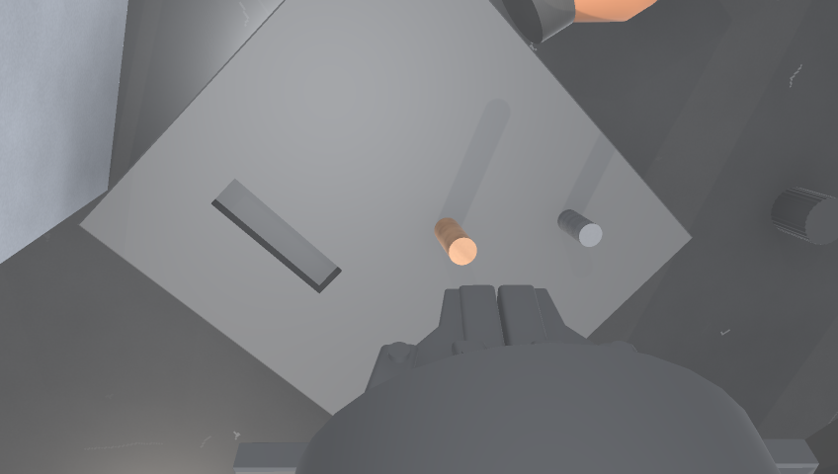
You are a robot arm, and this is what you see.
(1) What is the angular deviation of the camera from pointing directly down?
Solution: 19°
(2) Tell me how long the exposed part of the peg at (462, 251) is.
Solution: 2.3 cm
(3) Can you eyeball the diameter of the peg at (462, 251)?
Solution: 0.9 cm
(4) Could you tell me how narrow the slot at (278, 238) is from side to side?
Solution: 1.1 cm
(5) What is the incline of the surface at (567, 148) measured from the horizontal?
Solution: 0°
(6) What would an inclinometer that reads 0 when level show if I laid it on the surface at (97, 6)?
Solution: 90°
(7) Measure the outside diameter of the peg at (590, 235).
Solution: 0.8 cm
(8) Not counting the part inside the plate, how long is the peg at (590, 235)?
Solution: 1.8 cm
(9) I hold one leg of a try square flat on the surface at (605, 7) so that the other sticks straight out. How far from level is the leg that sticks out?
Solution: 34°
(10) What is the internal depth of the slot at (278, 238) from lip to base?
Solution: 0.8 cm
